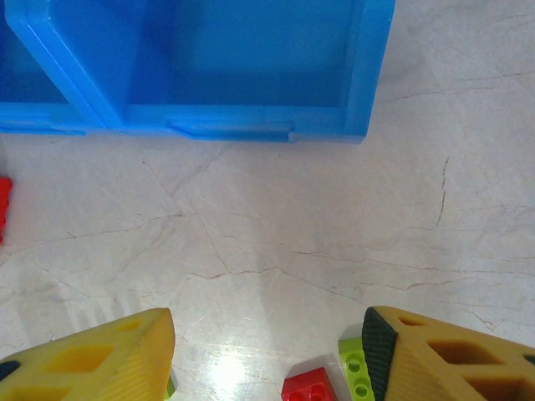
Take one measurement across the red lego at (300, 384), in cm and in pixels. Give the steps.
Real span: about 3.3 cm
Endpoints: (283, 384), (330, 384)
Span in pixels = 330 - 283 = 47 px
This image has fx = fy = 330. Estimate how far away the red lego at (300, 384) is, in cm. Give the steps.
Distance from the camera = focal length * real span / span in pixels = 330 * 3.3 / 47 = 23.2 cm
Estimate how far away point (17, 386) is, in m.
0.056
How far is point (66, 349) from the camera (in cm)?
6.8
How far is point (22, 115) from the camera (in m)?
0.215
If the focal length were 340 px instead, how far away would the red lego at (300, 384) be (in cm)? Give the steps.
Distance from the camera = focal length * real span / span in pixels = 340 * 3.3 / 47 = 23.9 cm
